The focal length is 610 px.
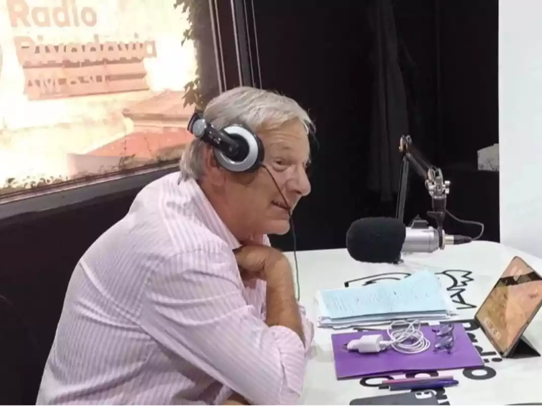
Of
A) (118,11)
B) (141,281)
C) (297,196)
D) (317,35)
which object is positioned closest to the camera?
(141,281)

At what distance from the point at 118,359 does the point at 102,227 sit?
3.33 ft

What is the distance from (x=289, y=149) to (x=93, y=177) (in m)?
1.17

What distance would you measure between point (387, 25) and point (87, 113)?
1.62m

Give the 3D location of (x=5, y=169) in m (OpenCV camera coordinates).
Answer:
(-0.80, -0.10, 1.84)

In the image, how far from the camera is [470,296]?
156 centimetres

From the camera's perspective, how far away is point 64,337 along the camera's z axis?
109 centimetres

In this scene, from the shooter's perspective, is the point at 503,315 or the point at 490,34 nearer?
the point at 503,315

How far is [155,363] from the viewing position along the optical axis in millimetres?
1011

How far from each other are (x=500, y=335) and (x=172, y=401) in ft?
2.25

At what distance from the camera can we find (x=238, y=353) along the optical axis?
97cm

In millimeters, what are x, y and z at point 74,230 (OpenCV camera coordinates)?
(-598, 84, 1874)

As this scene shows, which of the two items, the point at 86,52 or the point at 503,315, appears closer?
the point at 503,315

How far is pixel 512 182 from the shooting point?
1918mm

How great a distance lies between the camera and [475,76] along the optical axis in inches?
132

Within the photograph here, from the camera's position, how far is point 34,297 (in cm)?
176

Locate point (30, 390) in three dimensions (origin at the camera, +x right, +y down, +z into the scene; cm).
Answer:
(-44, 34, 111)

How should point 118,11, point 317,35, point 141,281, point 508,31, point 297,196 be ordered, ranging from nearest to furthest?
point 141,281, point 297,196, point 508,31, point 118,11, point 317,35

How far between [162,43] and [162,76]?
0.13m

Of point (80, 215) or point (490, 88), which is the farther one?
point (490, 88)

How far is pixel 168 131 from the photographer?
2.46 metres

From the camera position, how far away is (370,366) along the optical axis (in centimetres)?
121

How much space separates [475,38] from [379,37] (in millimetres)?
636
